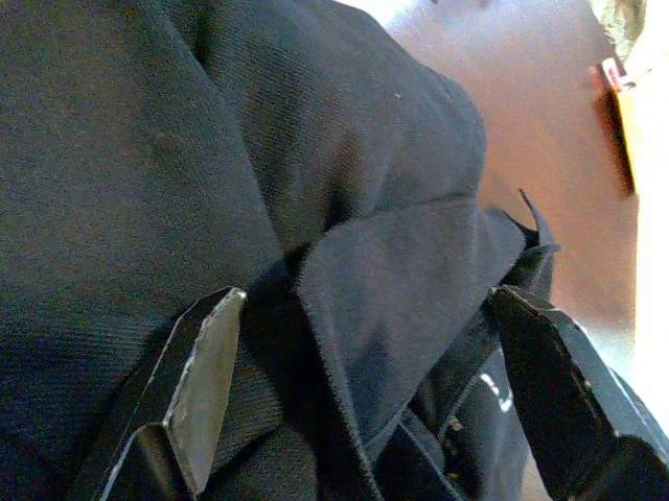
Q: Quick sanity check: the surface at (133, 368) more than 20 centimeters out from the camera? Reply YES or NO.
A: NO
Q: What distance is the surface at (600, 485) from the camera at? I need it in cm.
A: 6.6 centimeters
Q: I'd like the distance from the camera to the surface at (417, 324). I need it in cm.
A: 14.6 centimeters
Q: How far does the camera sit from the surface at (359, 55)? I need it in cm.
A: 13.9 centimeters
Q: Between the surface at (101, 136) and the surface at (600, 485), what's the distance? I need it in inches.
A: 4.6 inches
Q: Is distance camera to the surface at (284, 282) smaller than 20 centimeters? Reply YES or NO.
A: YES
